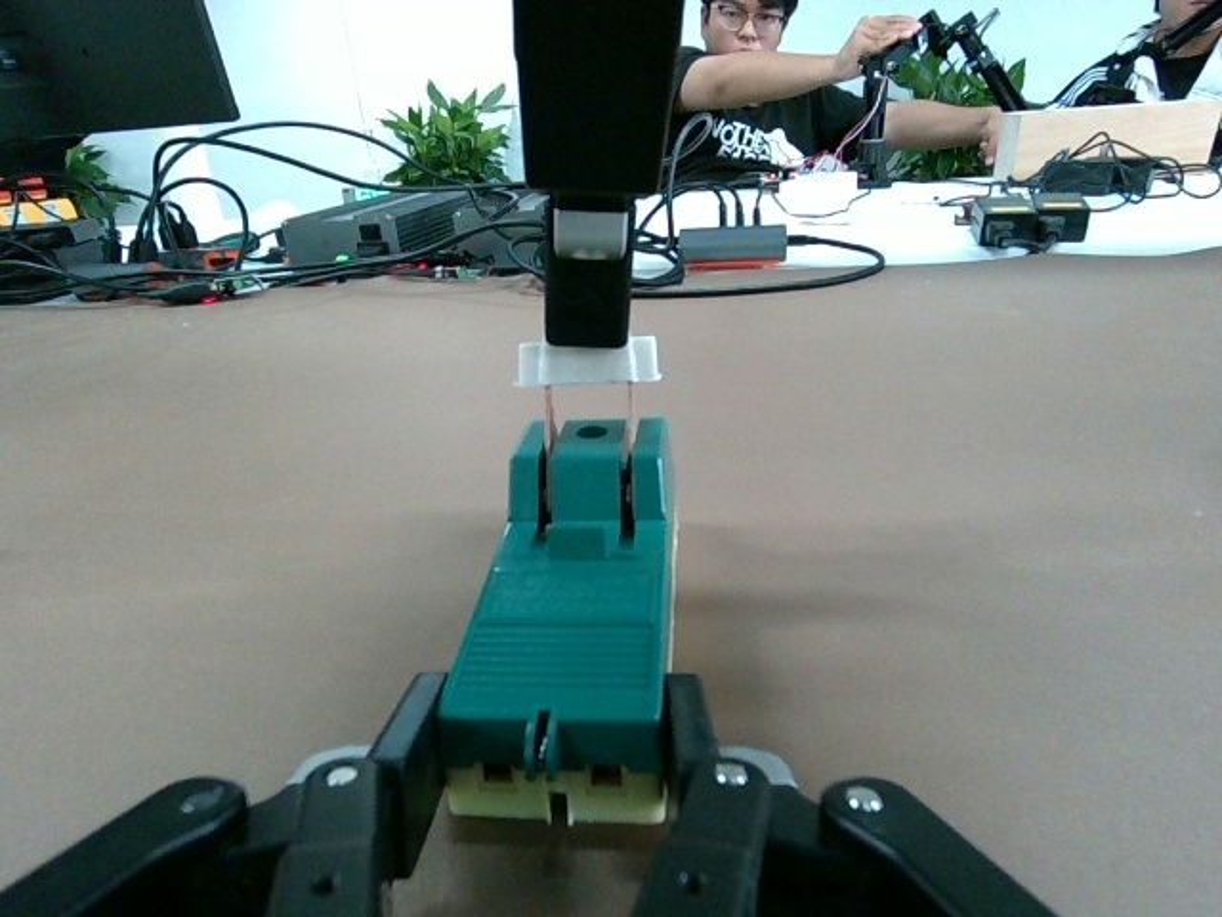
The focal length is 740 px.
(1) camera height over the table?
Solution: The camera is at 130 millimetres.
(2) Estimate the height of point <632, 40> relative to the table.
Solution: It's 142 millimetres up.
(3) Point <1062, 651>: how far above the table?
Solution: Its height is 0 millimetres.
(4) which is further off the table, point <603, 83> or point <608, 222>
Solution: It's point <603, 83>.
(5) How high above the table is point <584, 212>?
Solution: It's 107 millimetres up.
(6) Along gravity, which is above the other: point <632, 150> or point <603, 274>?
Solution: It's point <632, 150>.
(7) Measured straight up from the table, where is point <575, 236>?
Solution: Its height is 101 millimetres.
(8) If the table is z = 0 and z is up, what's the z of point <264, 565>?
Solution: Its height is 0 millimetres.
